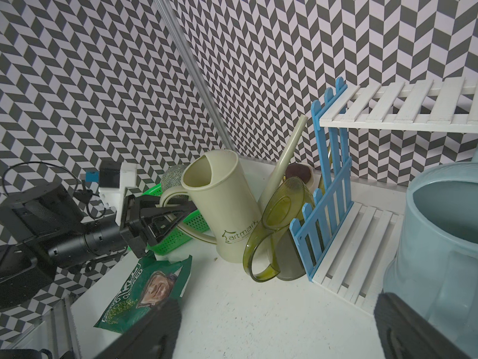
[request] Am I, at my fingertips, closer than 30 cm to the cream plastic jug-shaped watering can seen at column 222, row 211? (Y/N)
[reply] Y
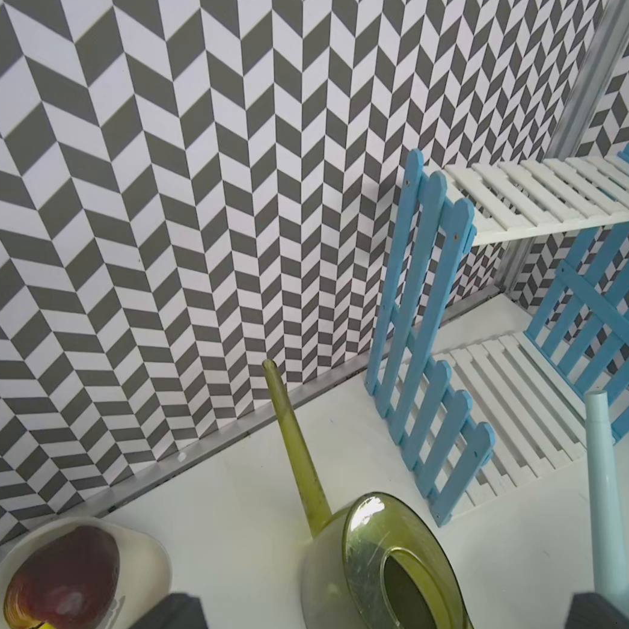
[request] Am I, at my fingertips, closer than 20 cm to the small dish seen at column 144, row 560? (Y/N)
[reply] N
